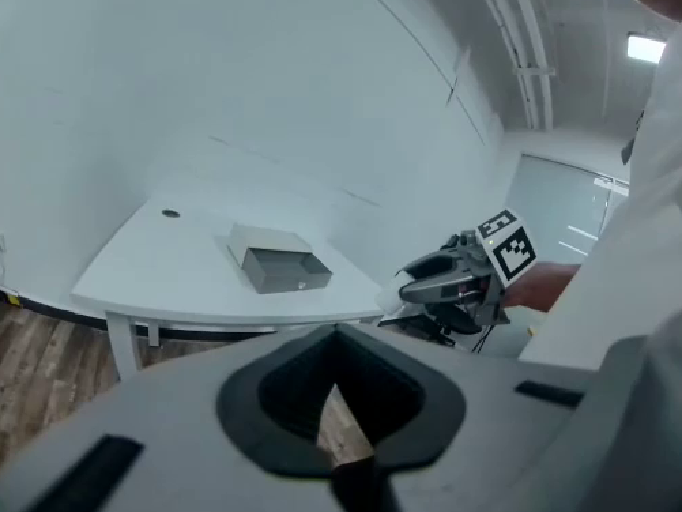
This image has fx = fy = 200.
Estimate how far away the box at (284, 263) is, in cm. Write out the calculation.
True size ≈ 28.3 cm
Edges: (234, 256), (328, 270)
Size in the image = √((328 - 234)² + (270 - 256)²) = 95 px
Distance from the camera = focal length × true size / size in the image = 200 × 28.3 / 95 = 59.6 cm
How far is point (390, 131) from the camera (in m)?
1.109
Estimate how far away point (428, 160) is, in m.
1.367
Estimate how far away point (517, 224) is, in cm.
20.2
